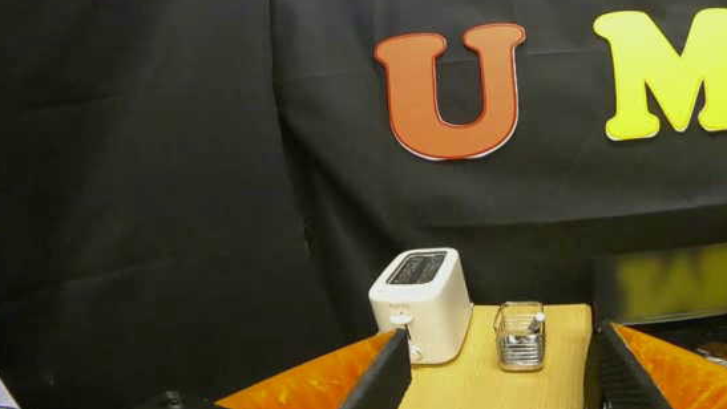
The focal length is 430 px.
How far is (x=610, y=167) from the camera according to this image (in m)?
0.674

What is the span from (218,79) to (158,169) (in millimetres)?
226

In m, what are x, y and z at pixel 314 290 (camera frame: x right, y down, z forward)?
(-0.122, 0.222, 0.965)

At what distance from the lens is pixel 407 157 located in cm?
84.7

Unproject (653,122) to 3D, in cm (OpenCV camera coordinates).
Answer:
(52.0, -16.3, 62.5)

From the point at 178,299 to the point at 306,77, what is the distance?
56.3 cm

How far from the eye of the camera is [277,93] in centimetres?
87.8

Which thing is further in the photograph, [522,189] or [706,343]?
[522,189]

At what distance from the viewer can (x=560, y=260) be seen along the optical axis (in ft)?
2.452

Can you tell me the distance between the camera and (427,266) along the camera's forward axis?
69.1cm

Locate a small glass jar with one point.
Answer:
[519, 333]

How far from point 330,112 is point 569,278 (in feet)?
2.024

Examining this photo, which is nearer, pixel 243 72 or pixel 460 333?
pixel 460 333

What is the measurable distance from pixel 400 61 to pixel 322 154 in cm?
27.4

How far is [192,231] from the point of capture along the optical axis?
2.507 feet

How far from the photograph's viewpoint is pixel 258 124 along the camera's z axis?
0.843 metres

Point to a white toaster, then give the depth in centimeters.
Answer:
[420,302], 59.5 centimeters

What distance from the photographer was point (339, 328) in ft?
3.350

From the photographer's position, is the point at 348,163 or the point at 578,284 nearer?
the point at 578,284
